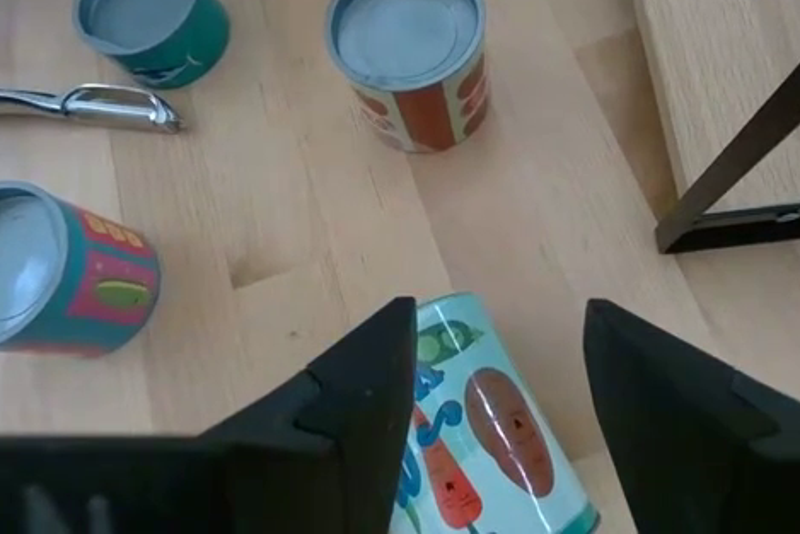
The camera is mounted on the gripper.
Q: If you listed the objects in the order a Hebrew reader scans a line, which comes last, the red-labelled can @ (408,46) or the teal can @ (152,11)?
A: The teal can
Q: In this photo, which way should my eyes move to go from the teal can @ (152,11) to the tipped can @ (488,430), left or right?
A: Right
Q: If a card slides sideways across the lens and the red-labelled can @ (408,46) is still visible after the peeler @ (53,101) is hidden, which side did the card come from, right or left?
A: Left
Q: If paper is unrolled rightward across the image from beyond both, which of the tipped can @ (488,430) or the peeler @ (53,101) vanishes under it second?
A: The tipped can
